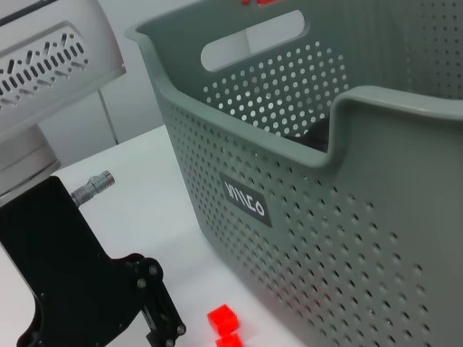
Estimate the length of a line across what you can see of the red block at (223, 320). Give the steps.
True size ≈ 1.7 cm
Edge pixels: (212, 327), (234, 314)
Size in the image = √((234 - 212)² + (327 - 314)²) = 26 px
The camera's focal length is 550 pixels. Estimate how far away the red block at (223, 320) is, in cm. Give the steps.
Depth = focal length × true size / size in the image = 550 × 1.7 / 26 = 36.0 cm
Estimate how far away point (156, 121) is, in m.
0.843
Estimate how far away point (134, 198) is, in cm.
58.9
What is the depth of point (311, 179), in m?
0.246
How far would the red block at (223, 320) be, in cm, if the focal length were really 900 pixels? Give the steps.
Depth = focal length × true size / size in the image = 900 × 1.7 / 26 = 58.8 cm
